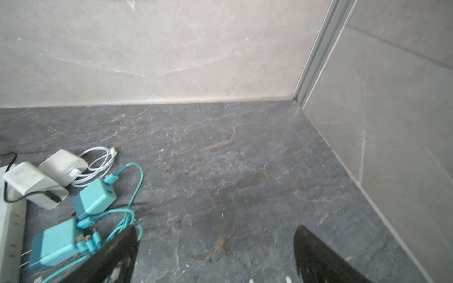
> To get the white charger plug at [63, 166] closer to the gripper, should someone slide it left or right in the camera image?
right
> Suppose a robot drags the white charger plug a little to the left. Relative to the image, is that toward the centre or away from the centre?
away from the centre
